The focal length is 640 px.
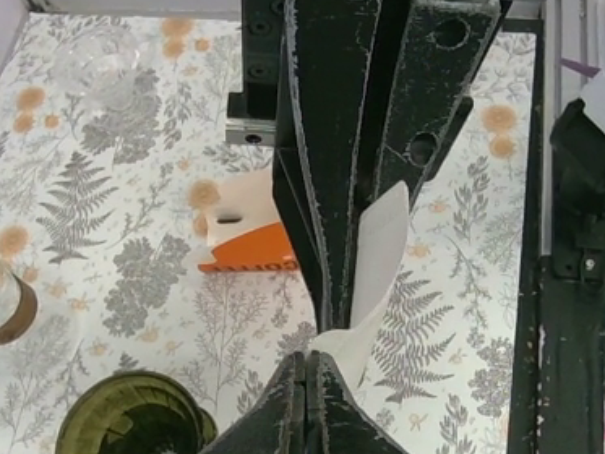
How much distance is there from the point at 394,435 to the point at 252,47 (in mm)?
494

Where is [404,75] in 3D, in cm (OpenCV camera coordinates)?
(2.6, -3.8, 16.3)

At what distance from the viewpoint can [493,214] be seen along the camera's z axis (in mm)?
693

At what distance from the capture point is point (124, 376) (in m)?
0.445

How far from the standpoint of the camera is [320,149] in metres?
0.175

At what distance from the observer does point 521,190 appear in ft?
2.300

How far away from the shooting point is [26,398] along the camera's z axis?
667mm

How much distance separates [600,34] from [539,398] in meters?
0.461

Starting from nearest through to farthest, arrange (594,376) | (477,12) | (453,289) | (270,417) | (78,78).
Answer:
(270,417) < (477,12) < (594,376) < (453,289) < (78,78)

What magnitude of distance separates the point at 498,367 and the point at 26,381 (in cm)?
49.6

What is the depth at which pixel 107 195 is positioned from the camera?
77.9 cm

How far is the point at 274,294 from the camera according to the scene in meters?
0.684

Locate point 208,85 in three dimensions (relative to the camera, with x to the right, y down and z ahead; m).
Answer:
(-0.121, -0.181, 0.840)

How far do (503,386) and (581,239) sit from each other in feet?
0.573

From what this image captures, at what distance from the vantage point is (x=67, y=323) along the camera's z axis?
0.704 metres

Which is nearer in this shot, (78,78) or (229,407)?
(229,407)

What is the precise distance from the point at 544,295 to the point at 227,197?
14.05 inches

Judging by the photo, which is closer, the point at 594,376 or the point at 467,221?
the point at 594,376

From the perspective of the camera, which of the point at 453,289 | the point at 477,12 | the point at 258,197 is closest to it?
the point at 477,12

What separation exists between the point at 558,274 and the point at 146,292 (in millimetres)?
441

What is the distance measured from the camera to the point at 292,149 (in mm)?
212

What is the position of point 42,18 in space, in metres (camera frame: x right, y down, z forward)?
(-0.373, -0.298, 0.946)
